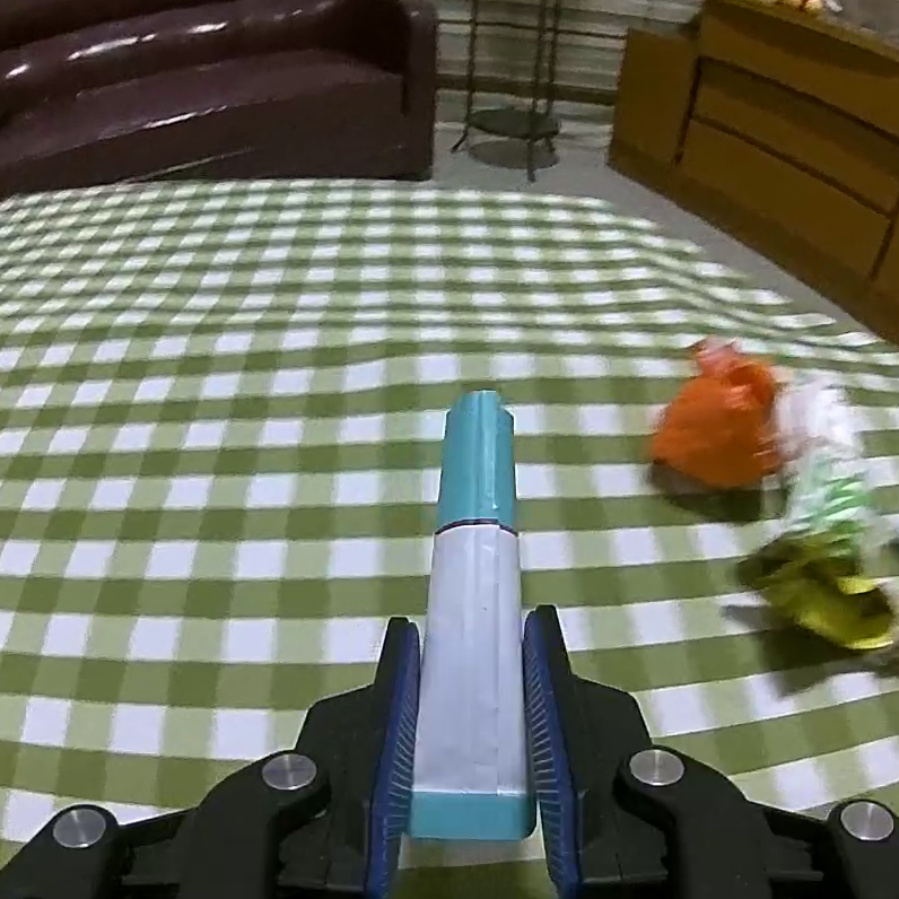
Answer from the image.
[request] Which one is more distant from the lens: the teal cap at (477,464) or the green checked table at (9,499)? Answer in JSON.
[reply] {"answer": "green checked table"}
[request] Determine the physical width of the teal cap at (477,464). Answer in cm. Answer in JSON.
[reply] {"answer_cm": 1.4}
